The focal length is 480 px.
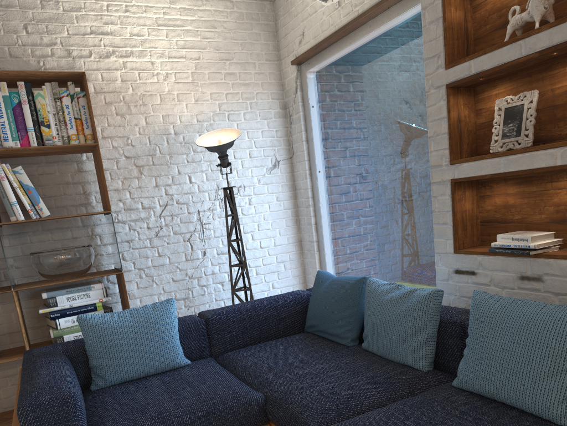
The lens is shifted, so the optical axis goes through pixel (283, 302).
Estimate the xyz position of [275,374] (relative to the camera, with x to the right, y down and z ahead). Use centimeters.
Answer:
(-4, 36, 243)

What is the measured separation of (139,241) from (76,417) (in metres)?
2.00

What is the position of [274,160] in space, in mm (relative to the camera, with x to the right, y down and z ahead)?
(-77, -1195, 4054)

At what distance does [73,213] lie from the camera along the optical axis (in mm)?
3421

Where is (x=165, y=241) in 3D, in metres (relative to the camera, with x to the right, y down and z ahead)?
(-0.91, -0.48, 3.74)

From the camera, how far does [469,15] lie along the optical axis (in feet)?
7.52

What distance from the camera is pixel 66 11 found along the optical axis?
3.24 m

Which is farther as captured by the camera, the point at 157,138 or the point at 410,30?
the point at 157,138

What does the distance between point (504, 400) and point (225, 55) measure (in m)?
3.28

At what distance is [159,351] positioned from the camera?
2.63 m

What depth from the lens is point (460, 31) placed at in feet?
7.49

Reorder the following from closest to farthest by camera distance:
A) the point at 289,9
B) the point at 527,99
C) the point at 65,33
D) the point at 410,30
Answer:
the point at 527,99, the point at 410,30, the point at 65,33, the point at 289,9

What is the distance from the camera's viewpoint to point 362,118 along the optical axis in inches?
131

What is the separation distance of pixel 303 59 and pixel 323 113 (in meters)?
0.41

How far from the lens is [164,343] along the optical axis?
2.65 m

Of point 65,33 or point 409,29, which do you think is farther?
point 65,33

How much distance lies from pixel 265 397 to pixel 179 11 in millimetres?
2972

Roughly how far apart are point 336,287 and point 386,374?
0.77 meters

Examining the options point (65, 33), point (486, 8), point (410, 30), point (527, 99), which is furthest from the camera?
point (65, 33)

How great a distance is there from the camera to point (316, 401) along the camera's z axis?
6.70 ft

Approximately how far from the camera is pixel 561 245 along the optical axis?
7.01 feet

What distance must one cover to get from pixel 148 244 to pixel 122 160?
25.1 inches
